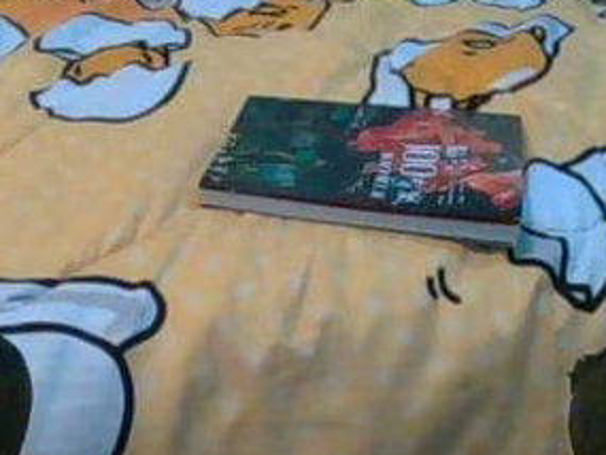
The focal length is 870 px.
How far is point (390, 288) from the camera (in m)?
0.511
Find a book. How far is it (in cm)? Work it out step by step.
Pixel: (375, 166)
Edge pixels: (223, 149), (521, 182)
Size in pixels = sqrt((521 - 223)**2 + (182 - 149)**2) = 300 px
Physical size ~ 19.7 cm
Depth = focal length * physical size / size in pixels = 870 * 19.7 / 300 = 57.1 cm
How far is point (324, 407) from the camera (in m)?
0.491
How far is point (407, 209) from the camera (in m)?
0.532
